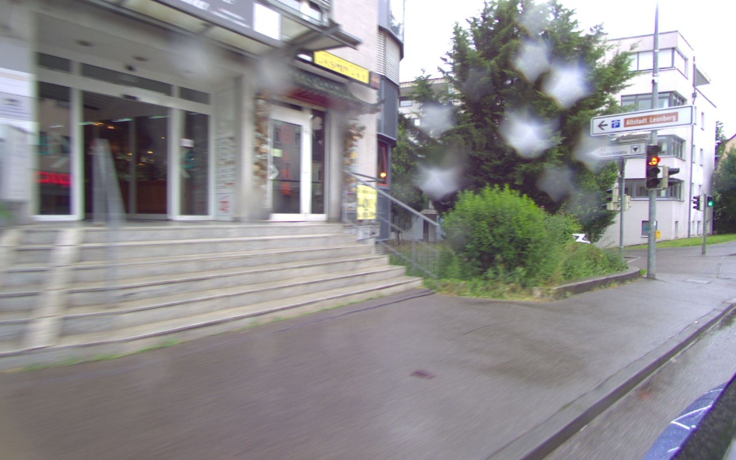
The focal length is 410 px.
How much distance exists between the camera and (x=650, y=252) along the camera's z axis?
23591 mm

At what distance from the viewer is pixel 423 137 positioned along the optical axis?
54.0ft

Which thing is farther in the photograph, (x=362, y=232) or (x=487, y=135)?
(x=487, y=135)

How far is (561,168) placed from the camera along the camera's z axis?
1320cm

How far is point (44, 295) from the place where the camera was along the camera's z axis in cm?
369

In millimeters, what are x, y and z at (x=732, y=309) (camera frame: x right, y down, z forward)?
(6531, 1369, 7441)

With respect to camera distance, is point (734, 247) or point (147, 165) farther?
point (734, 247)

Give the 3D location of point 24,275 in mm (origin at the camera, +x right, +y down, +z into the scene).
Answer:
(-3348, 430, 3889)

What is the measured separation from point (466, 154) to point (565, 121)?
3450mm

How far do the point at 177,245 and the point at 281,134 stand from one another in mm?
4174

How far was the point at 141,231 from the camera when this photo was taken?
501 cm

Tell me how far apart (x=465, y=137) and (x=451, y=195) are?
7.14 feet

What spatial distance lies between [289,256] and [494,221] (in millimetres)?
4254

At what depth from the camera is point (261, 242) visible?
19.6 ft

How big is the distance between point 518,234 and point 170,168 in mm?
6962

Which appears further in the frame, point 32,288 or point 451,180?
point 451,180

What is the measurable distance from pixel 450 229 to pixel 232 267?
5.19 meters

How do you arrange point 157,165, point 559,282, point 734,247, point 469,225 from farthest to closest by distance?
point 734,247 → point 157,165 → point 469,225 → point 559,282

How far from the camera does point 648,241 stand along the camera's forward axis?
2905 cm

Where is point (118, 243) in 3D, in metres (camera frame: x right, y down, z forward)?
(-2.83, 0.15, 4.55)

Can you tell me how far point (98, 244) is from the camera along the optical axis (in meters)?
4.41

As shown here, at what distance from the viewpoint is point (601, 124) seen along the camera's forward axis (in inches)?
448

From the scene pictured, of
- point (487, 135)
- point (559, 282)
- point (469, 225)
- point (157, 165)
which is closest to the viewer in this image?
point (559, 282)
